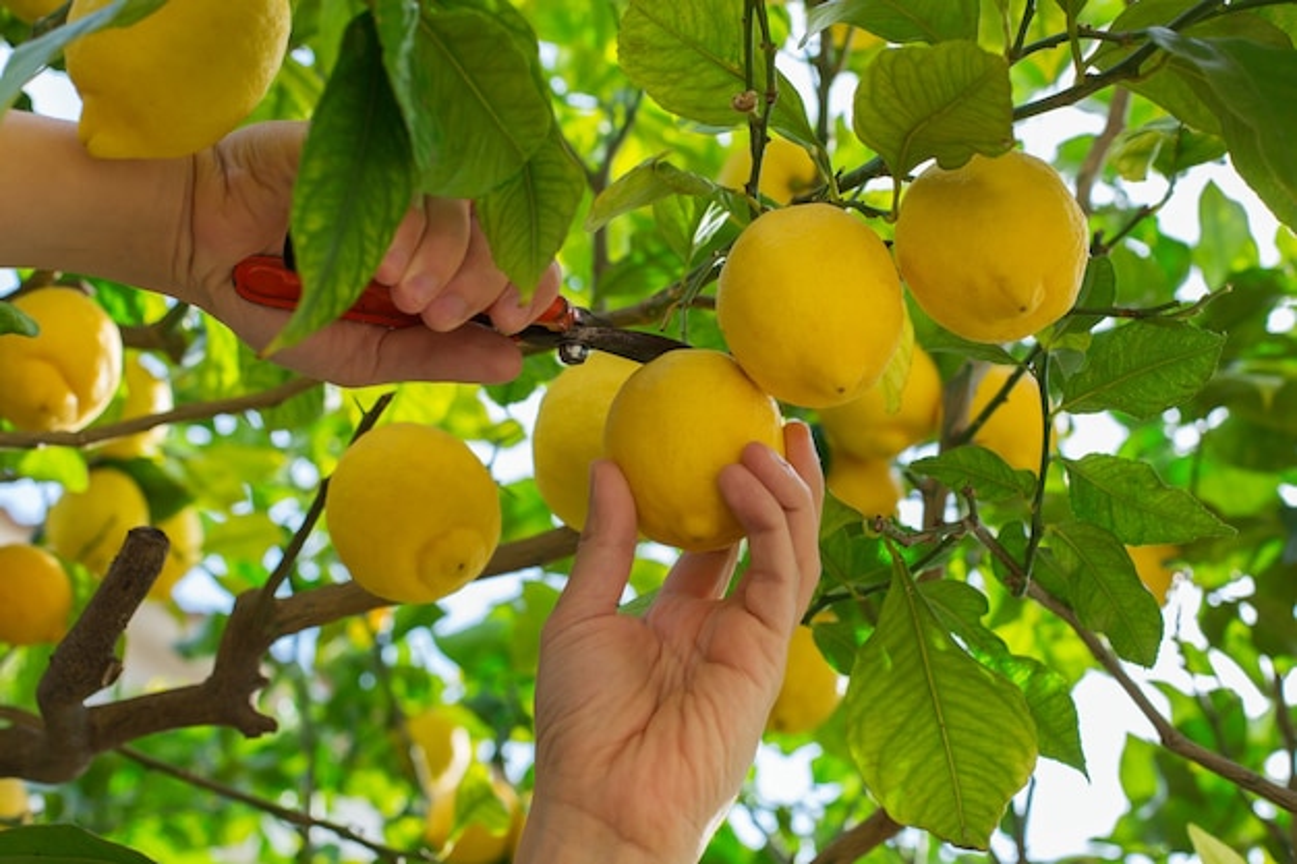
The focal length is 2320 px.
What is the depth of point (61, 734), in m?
1.074
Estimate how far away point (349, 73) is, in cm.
65.7
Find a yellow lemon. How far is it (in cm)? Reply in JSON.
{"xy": [811, 305], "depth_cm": 76.3}
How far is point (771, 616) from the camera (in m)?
0.840
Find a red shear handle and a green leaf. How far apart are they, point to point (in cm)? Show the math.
Red shear handle: at (371, 301), depth ≈ 86.0 cm
Green leaf: at (347, 185), depth ≈ 64.9 cm
Difference across the image ≈ 2.7 cm
Depth difference = 86.0 − 64.9 = 21.1 cm
Distance = √(difference across the image² + depth difference²) = √(2.7² + 21.1²) = 21.3 cm
